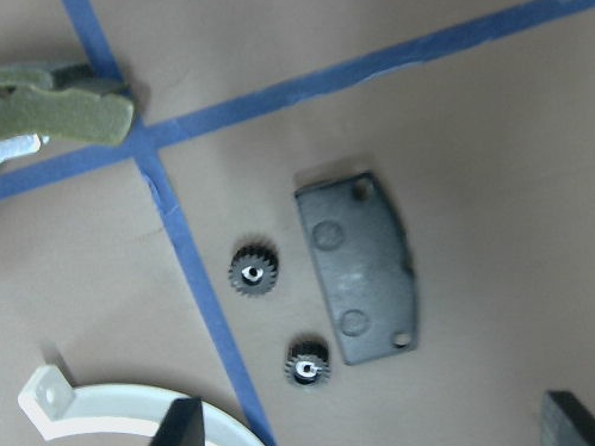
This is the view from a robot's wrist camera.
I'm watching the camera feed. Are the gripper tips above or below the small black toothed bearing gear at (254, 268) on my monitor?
below
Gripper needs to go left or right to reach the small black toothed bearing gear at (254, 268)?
left
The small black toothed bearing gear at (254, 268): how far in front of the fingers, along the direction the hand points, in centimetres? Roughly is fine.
~9 cm
